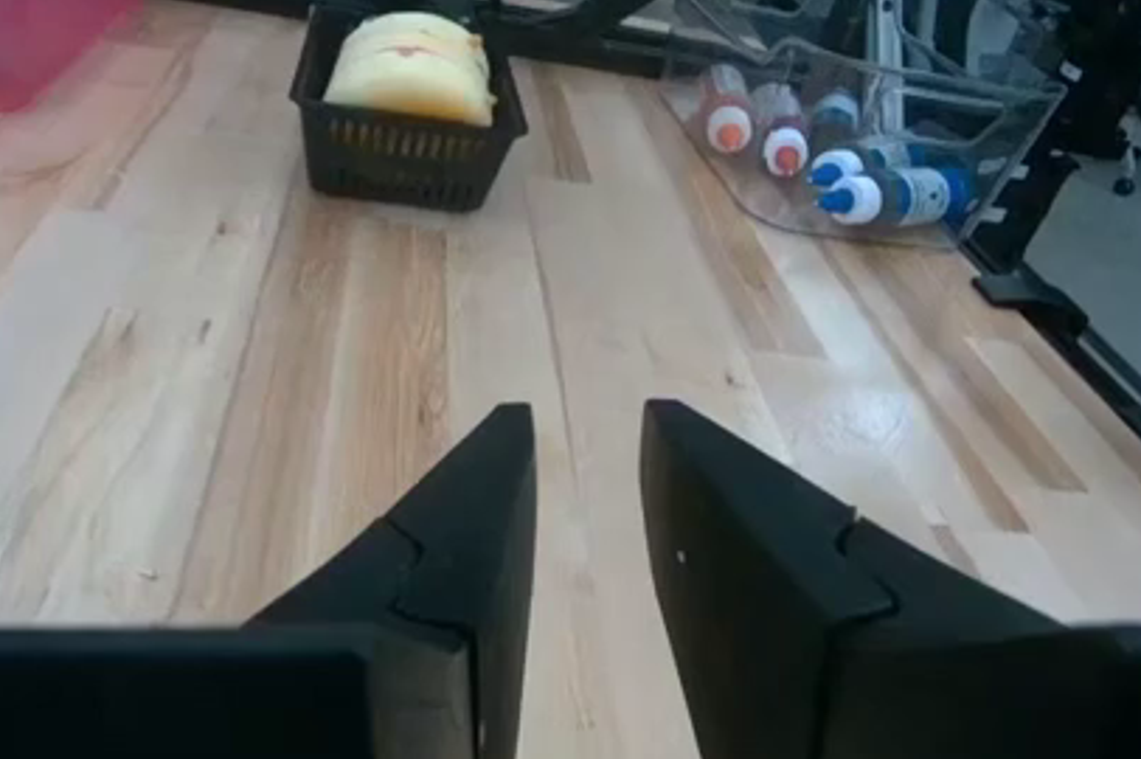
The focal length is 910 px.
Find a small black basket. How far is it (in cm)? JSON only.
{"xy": [392, 158], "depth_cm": 44.5}
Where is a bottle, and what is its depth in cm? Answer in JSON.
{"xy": [897, 198], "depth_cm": 53.6}
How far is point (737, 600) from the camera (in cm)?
7.4
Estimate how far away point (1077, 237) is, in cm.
300.9
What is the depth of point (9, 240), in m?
0.374
